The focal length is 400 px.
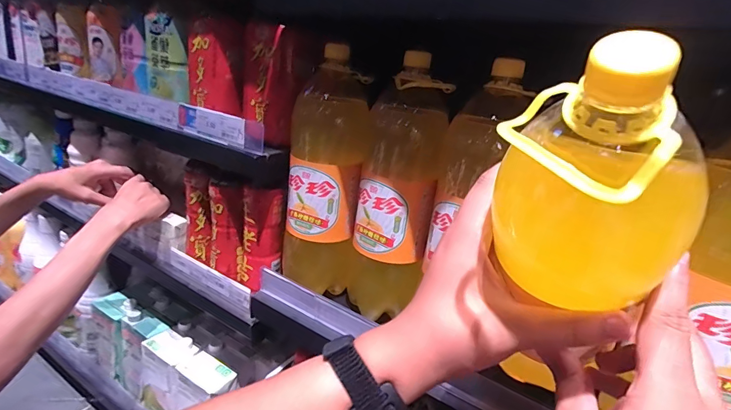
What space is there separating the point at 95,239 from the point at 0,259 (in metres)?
1.097

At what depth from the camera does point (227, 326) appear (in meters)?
0.847

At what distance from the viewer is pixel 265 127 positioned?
532mm

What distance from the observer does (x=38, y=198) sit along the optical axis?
71.6 centimetres

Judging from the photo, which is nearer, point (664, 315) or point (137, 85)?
point (664, 315)

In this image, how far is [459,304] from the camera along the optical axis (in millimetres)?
254

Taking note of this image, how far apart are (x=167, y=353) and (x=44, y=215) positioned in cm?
54.5

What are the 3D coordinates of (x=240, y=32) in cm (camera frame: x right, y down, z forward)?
(-16.9, -23.3, 52.8)

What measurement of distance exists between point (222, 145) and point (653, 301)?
1.611 feet

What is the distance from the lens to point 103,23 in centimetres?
67.0

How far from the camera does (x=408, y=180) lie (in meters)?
0.466

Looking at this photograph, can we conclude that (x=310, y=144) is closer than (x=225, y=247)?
Yes

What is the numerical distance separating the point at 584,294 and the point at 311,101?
14.35 inches

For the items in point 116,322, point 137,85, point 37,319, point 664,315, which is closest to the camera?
point 664,315

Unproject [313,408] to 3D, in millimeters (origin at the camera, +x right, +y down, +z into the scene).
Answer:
(-32, 125, 245)

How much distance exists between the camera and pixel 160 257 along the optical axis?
2.387 ft

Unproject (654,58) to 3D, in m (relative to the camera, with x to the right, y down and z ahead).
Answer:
(0.109, -0.056, 0.154)

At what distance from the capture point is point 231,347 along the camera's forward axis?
78.9 centimetres

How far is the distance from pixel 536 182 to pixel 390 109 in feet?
0.874

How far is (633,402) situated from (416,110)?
326mm

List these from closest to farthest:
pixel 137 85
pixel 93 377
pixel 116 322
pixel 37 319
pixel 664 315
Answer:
pixel 664 315 < pixel 37 319 < pixel 137 85 < pixel 116 322 < pixel 93 377

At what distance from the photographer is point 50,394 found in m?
1.079

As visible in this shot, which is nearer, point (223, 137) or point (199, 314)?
point (223, 137)
